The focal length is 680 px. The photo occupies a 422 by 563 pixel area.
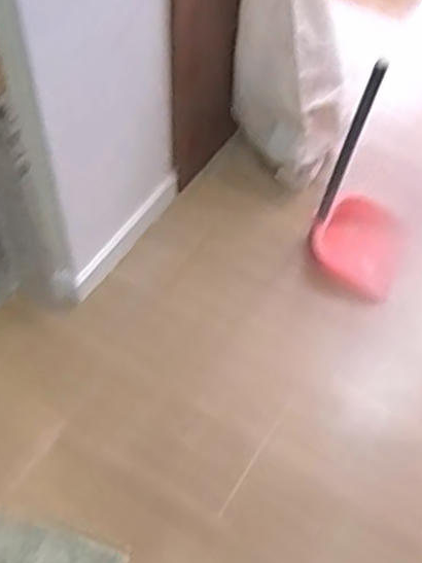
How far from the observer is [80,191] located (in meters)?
1.695

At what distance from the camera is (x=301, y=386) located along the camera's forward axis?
1.548m

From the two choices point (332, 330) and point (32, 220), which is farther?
point (332, 330)

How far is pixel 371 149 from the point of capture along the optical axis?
6.943 feet

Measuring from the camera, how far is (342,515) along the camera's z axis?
4.588ft

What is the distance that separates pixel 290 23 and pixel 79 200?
2.187 ft

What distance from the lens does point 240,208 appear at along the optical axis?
1878mm

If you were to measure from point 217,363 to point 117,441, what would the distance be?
0.280 meters

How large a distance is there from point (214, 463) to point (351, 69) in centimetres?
126.3

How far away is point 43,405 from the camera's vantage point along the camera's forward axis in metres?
1.522

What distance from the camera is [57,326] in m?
1.603

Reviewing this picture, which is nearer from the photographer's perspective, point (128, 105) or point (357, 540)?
point (357, 540)

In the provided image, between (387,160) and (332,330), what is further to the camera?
(387,160)

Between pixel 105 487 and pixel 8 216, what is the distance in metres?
0.610

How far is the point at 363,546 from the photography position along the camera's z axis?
138.9 centimetres

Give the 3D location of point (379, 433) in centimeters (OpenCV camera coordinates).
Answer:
(38.0, 34.4, 151.6)

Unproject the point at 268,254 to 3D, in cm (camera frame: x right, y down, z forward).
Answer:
(15.0, -7.0, 177.2)

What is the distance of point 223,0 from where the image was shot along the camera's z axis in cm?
161.2

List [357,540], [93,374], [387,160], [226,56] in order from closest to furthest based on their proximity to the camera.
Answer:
[357,540]
[93,374]
[226,56]
[387,160]

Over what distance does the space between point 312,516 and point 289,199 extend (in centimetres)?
90.5

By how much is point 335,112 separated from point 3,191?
2.938 ft

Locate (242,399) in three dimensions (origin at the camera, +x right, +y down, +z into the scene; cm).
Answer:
(7.1, 26.6, 152.6)

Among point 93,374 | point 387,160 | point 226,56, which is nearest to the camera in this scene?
point 93,374
